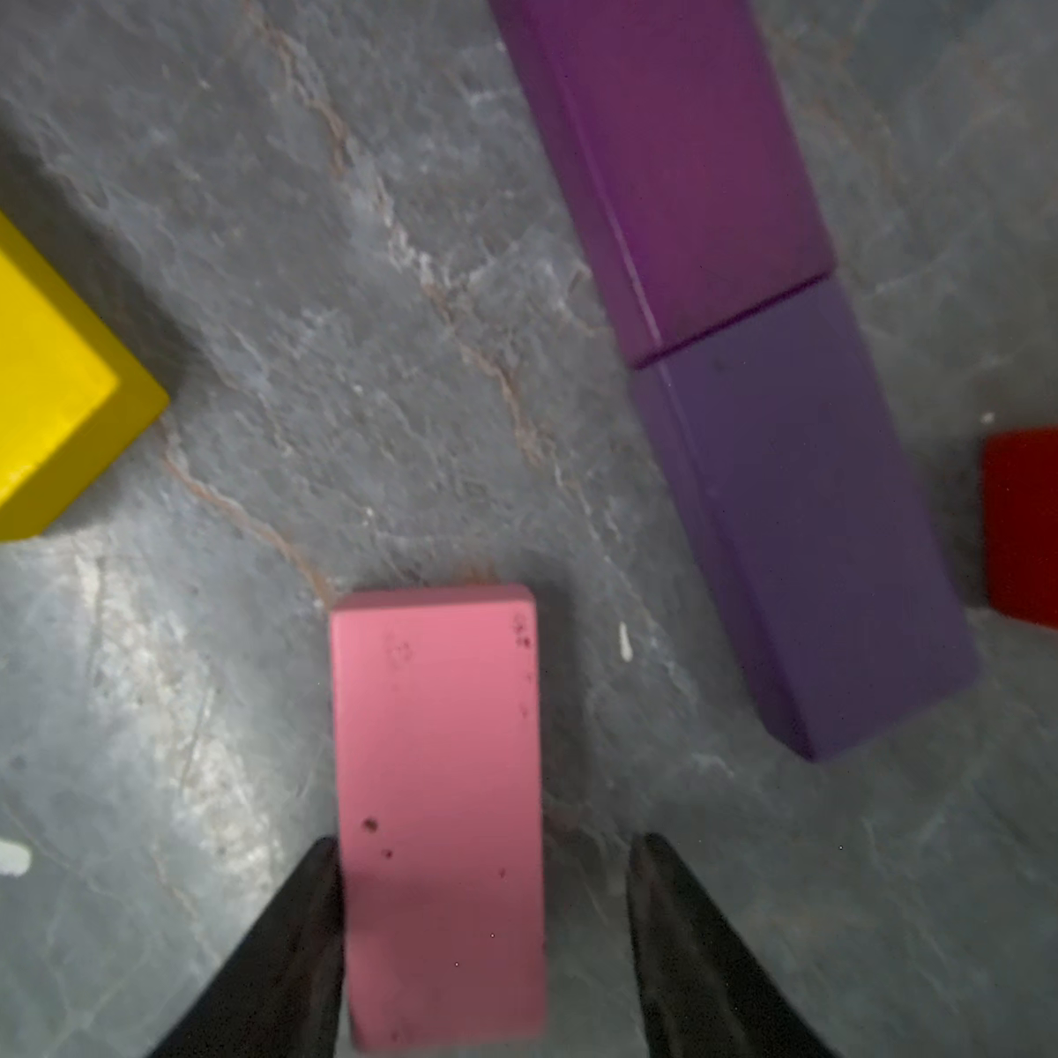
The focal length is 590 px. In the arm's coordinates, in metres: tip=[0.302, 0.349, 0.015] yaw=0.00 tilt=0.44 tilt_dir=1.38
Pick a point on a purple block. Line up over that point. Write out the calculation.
Purple block: at (645, 78)
Where the gripper would land: (494, 864)
Gap right in the picture ≈ 0.018 m
Gap up in the picture ≈ 0.107 m
Picture right, in the arm's axes = (cos(yaw), sin(yaw)) = (cos(0.00), sin(0.00)) = (1.000, 0.000)
Picture up, in the arm's axes = (-sin(yaw), cos(yaw)) = (0.000, 1.000)
Move = gap right · picture right + gap up · picture up = 0.018 · (1.000, 0.000) + 0.107 · (0.000, 1.000) = (0.018, 0.107) m
Goal = tip + move = (0.302, 0.349) + (0.018, 0.107) = (0.320, 0.456) m
Distance to move = √(0.018² + 0.107²) = 0.109 m
Already lined up (within 0.02 m)? 0.109 ≥ 0.02, so no
